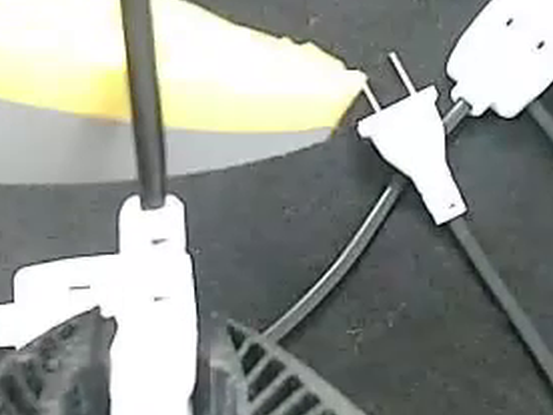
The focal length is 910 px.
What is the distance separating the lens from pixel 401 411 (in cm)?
25.3

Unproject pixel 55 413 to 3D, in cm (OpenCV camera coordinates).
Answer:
(-2.6, 2.4, 10.5)

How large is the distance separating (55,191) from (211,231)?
0.157ft

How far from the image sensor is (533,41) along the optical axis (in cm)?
27.5

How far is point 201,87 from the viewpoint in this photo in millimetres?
114

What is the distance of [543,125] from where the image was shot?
0.29 m

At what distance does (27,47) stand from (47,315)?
14.2 cm

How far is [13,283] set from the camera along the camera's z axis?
0.835 feet

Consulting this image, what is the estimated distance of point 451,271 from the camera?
26.8 cm

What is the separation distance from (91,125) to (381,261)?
167 millimetres

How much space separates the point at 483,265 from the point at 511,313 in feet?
0.05

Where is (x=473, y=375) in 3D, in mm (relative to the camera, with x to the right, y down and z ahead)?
(55, 47, 259)

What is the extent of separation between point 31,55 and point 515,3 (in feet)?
0.67

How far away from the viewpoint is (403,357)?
25.8 centimetres

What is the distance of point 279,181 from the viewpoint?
0.895 feet

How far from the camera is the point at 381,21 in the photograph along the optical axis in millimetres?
294

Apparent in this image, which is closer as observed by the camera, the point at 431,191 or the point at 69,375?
the point at 69,375

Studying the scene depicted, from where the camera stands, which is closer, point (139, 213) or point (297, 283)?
point (139, 213)

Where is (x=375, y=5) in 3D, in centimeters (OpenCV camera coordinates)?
(3.2, -6.5, 29.6)

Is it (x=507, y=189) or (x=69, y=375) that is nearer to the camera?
(x=69, y=375)

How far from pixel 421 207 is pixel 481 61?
47 millimetres
